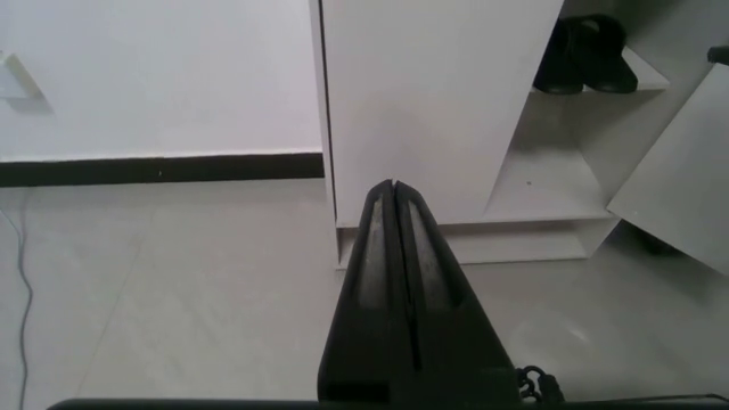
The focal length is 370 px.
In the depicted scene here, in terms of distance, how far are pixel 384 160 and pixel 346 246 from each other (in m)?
0.234

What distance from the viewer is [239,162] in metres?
0.861

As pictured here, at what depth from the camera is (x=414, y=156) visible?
0.539 m

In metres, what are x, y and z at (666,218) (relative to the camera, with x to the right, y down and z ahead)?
(0.524, 0.013, 0.619)

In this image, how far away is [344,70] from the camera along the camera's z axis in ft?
1.424

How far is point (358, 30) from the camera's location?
1.317 feet

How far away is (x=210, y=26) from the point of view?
0.658m

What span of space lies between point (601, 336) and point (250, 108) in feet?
2.744

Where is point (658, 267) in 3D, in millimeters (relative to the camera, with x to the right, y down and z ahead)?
(651, 124, 791)

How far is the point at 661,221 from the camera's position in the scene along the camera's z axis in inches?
24.77

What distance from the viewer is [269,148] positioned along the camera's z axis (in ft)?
2.793

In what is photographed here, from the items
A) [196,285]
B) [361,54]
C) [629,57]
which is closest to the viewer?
[361,54]

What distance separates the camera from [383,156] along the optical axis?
0.535 m

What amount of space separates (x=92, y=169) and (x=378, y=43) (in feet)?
2.554

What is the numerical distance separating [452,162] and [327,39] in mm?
257

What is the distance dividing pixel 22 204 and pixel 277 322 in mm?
684

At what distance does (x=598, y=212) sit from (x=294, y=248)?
603 millimetres

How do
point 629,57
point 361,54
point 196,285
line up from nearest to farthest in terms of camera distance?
point 361,54 → point 629,57 → point 196,285

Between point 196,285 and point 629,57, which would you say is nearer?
point 629,57

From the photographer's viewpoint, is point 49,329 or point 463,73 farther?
point 49,329

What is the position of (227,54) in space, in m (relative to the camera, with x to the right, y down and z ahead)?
(-0.252, -0.295, 0.693)

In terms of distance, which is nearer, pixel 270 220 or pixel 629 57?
pixel 629 57

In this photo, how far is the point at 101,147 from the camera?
32.32 inches
